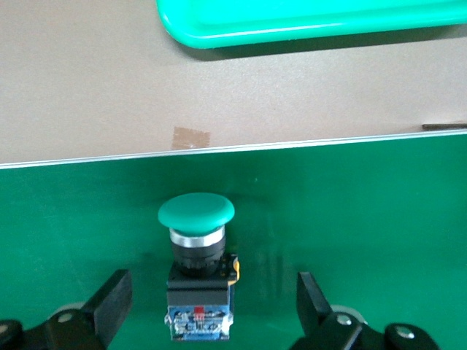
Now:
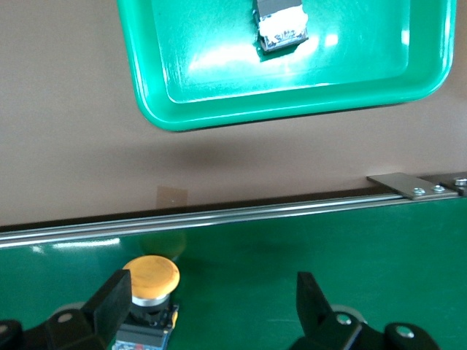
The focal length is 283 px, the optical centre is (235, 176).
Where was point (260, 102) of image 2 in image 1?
[302, 22]
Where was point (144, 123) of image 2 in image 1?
[161, 49]
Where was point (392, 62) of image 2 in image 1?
out of view
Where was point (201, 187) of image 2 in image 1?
[225, 129]
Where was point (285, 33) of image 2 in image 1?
out of view
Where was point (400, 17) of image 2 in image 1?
out of view
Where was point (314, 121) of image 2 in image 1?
[362, 54]
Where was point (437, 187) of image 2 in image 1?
out of view
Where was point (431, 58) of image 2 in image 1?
out of view
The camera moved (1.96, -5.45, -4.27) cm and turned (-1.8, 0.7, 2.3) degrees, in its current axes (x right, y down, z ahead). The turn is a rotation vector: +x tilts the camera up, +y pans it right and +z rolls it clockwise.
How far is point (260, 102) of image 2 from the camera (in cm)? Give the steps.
Same point in image 1: (302, 22)
Lens distortion: small
Corrected for the turn = (302, 22) rotated by (1.8, -0.7, -2.3) degrees = (293, 8)
Shift in y = 8 - 102 = -94 px
Pixels from centre = 8 - 176 = -168 px
Depth = (focal length * move down - pixels from centre * move ahead) / shift = (283 * (-5.45) - (-168) * (-4.27)) / (-94) = (-1542.35 - 717.36) / (-94) = -2259.71 / (-94) = 24.0 cm
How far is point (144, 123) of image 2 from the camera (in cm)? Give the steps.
Same point in image 1: (161, 49)
Lens distortion: small
Corrected for the turn = (161, 49) rotated by (1.8, -0.7, -2.3) degrees = (151, 41)
Shift in y = 41 - 123 = -82 px
Pixels from centre = 41 - 176 = -135 px
Depth = (focal length * move down - pixels from centre * move ahead) / shift = (283 * (-5.45) - (-135) * (-4.27)) / (-82) = (-1542.35 - 576.45) / (-82) = -2118.8 / (-82) = 25.8 cm
